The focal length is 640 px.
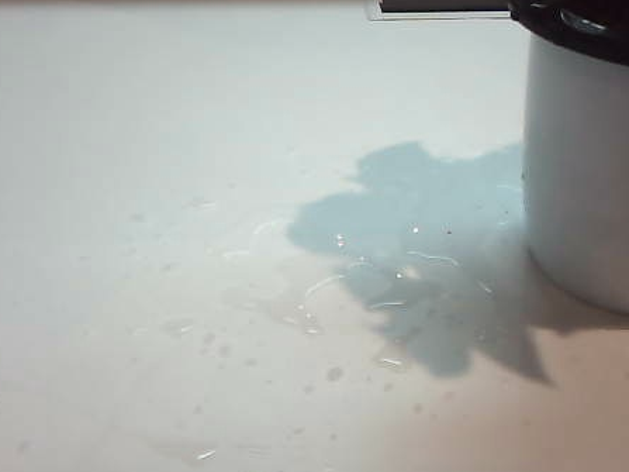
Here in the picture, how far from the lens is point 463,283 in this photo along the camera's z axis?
307 mm

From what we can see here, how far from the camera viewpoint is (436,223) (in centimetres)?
34.7

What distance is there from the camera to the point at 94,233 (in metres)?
0.34

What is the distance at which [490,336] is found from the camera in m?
0.28

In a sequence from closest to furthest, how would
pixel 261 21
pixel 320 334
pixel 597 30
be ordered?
pixel 597 30, pixel 320 334, pixel 261 21

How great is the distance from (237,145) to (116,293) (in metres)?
0.15

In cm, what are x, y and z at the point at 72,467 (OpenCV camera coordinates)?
(-8.7, 8.3, 23.2)

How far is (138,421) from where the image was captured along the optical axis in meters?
0.25

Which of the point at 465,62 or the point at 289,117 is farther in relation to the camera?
the point at 465,62

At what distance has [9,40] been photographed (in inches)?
22.03

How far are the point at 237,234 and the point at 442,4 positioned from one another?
1.326 feet

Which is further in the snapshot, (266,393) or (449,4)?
(449,4)

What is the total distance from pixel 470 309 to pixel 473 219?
0.234ft

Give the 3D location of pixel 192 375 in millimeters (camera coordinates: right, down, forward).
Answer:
(-51, 58, 265)

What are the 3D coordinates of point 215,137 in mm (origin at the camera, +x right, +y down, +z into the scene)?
(-65, -65, 424)

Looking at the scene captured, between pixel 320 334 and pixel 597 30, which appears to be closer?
pixel 597 30

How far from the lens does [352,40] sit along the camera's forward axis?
559 millimetres

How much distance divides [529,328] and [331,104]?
23.9 centimetres

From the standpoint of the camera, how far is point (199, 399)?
255mm

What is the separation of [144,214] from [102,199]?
1.21 inches

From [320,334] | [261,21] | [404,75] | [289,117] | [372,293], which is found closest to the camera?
[320,334]

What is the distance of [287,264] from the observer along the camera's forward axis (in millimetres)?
321

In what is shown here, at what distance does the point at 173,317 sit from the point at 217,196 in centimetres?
9.8
